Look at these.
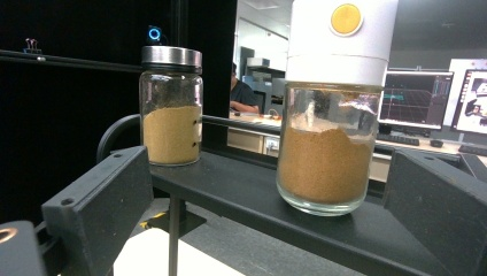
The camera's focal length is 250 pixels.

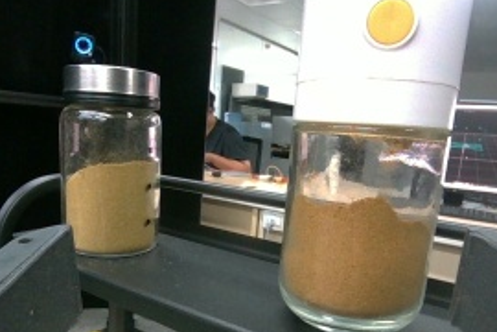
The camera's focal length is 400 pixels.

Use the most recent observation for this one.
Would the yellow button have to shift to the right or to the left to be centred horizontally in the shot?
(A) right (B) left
B
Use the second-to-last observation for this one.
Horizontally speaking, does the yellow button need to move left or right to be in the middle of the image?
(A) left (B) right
A
